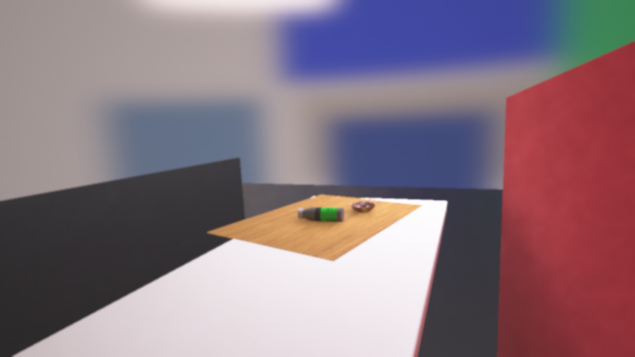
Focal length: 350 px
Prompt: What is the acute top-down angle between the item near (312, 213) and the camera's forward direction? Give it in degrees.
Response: 74 deg.

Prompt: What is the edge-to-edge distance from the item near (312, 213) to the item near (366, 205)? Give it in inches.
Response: 2.8 in.

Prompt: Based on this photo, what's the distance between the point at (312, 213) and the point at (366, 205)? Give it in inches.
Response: 8.8 in.

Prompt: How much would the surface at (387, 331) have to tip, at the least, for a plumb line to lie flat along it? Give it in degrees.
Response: 90 deg.

